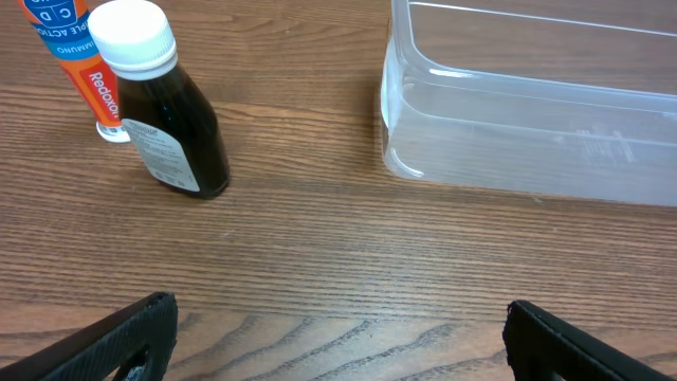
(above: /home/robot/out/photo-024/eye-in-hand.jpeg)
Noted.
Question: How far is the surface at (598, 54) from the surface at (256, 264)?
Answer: About 0.413 metres.

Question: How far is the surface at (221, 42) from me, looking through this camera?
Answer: About 0.313 metres.

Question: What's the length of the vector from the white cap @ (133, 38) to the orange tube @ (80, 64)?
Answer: About 0.085 metres.

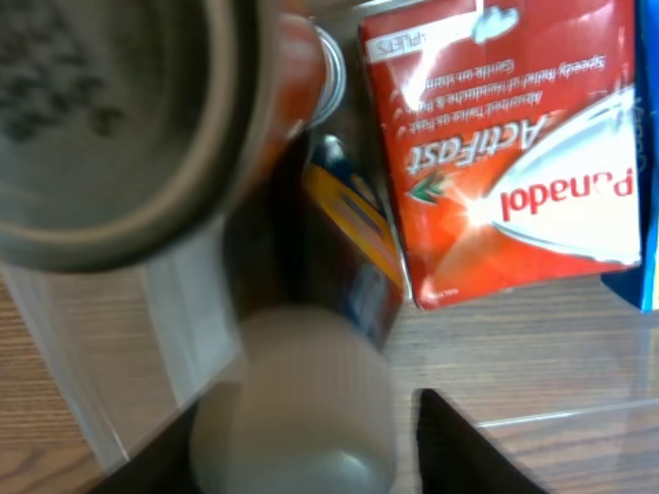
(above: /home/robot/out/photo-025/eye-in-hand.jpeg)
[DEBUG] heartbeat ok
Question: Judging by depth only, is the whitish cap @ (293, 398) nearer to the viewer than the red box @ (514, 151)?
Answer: Yes.

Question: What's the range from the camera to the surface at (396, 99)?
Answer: About 0.124 metres.

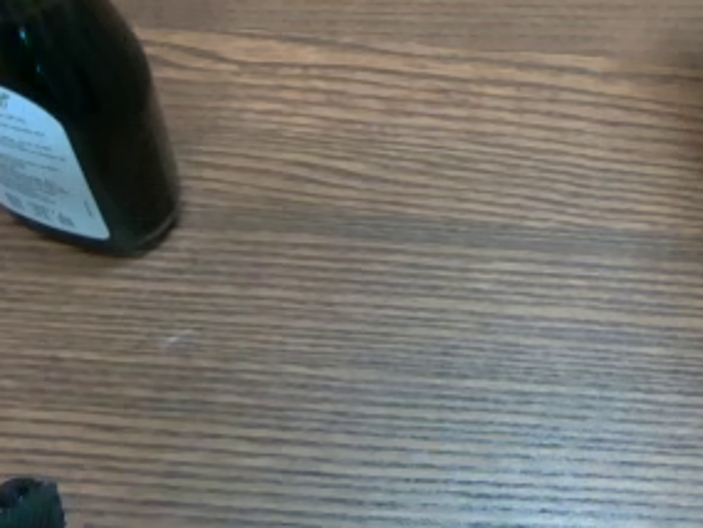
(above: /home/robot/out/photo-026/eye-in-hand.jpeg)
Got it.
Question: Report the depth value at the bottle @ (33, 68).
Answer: About 0.172 metres.

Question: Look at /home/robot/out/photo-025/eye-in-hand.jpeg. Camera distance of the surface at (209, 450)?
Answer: About 0.067 metres.

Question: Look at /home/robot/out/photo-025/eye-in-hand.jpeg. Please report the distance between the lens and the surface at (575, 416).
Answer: About 0.205 metres.

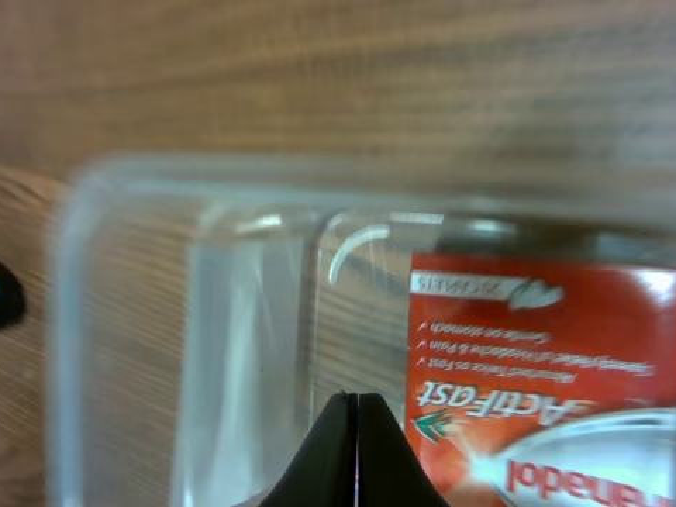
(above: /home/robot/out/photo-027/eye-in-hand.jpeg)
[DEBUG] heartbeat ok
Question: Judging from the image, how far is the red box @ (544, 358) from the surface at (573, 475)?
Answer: About 0.033 metres.

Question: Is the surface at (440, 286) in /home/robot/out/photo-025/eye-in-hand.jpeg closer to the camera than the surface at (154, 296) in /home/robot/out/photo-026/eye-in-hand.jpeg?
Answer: Yes.

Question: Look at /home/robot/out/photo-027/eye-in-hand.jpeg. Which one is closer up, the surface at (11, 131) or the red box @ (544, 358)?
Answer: The red box @ (544, 358).

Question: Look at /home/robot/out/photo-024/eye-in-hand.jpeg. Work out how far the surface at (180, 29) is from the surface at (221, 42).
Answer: About 0.044 metres.

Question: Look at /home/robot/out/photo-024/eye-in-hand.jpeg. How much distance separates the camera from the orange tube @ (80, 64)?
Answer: About 0.192 metres.

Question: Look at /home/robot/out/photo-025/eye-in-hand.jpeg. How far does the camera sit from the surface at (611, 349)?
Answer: About 0.192 metres.

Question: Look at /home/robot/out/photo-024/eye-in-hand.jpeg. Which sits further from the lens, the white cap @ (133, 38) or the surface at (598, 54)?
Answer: The surface at (598, 54).

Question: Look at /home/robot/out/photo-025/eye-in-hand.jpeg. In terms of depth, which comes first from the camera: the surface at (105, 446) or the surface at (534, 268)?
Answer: The surface at (534, 268).

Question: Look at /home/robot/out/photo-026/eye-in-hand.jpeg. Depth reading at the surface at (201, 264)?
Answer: About 0.229 metres.

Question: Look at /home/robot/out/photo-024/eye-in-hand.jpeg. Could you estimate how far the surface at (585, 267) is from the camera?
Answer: About 0.223 metres.

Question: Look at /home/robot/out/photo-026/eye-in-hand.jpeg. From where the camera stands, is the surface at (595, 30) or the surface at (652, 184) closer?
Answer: The surface at (652, 184).

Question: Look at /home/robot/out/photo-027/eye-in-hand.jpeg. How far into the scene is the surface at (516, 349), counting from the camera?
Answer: About 0.124 metres.

